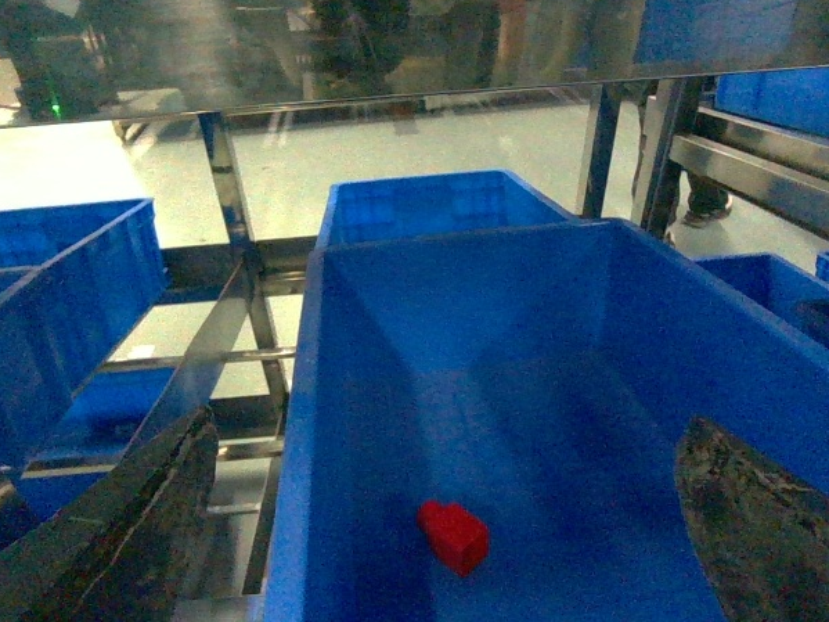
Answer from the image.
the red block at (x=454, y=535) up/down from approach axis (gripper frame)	288mm down
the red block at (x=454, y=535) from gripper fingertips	348mm
